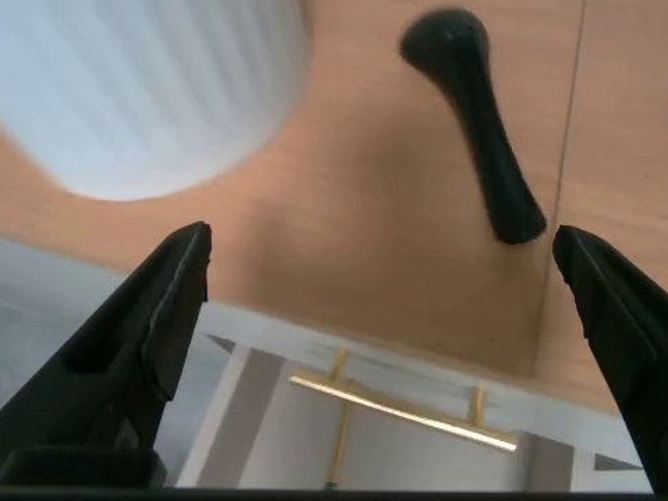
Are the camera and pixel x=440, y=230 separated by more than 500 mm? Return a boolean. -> false
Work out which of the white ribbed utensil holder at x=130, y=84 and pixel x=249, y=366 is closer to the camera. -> white ribbed utensil holder at x=130, y=84
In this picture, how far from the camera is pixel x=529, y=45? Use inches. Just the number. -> 12.2
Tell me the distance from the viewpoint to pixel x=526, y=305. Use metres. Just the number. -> 0.217
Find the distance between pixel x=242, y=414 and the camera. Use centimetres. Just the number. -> 49.8
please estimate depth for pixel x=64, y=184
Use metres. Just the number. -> 0.249
